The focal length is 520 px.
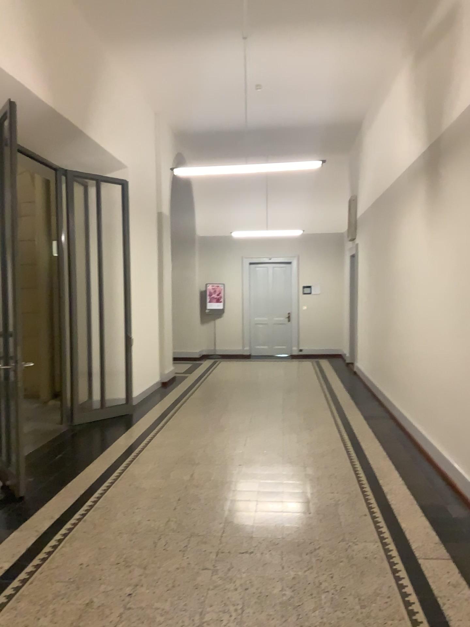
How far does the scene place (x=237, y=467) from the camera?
183 inches

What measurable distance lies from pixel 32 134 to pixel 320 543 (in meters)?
3.99

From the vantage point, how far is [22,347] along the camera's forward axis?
4277 millimetres

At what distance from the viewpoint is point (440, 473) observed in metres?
4.48

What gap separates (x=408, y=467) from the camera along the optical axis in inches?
181

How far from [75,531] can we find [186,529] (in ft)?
2.41

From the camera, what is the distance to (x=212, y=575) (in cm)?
295

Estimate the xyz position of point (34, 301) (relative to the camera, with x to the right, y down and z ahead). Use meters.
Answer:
(-1.68, -0.05, 4.39)

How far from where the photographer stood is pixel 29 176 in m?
4.43

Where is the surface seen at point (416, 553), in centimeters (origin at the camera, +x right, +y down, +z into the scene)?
(111, 150, 318)

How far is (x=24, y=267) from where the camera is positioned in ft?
13.7

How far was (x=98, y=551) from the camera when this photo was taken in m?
3.24

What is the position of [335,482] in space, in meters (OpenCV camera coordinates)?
(0.83, 1.44, 4.30)

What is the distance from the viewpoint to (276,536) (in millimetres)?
3385

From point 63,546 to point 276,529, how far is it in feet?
4.50
